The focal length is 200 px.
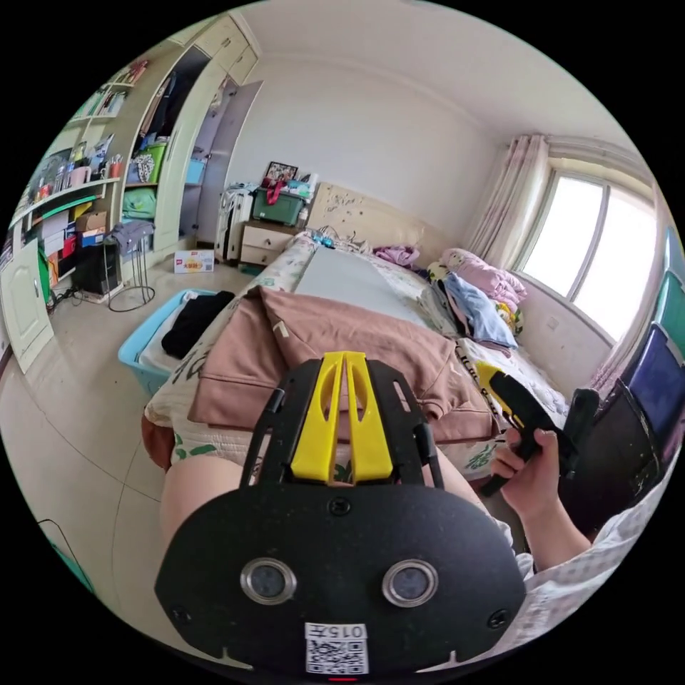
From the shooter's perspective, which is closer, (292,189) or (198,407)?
(198,407)

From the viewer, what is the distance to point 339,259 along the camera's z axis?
137.2 centimetres

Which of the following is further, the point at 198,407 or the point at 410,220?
the point at 410,220

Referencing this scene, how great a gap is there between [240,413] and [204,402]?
5.5cm

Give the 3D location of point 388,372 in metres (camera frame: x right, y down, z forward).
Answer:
(0.023, 0.012, 0.104)

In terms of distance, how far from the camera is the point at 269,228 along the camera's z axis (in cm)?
173.8

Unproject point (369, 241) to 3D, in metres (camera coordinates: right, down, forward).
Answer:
(0.303, -1.364, 2.309)

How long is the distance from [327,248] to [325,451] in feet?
5.973

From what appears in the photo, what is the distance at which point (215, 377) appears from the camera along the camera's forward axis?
0.261 meters

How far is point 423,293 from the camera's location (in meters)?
1.084

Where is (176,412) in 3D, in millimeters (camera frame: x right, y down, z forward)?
(-277, 103, 248)

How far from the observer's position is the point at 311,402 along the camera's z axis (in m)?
0.087

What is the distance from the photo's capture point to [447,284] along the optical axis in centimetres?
94.5

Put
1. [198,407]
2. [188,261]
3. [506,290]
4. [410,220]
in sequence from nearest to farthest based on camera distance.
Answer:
1. [198,407]
2. [506,290]
3. [188,261]
4. [410,220]

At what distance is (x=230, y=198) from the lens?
1.479 metres

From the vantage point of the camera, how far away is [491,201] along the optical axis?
5.742ft

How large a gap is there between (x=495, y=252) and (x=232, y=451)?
9.209 ft

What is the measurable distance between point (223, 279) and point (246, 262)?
34.0 cm

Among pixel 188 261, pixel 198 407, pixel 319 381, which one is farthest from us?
pixel 188 261

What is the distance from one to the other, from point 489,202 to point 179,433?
338.6cm

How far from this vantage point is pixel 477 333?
738mm

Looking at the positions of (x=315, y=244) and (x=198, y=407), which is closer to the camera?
(x=198, y=407)

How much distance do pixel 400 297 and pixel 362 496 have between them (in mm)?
1093
